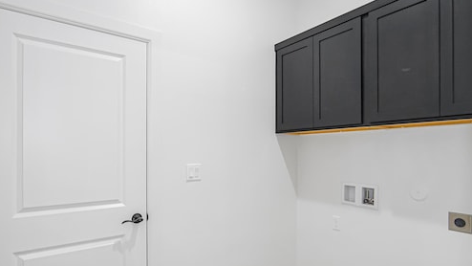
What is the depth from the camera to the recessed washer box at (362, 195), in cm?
226.0
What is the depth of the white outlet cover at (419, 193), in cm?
191.8
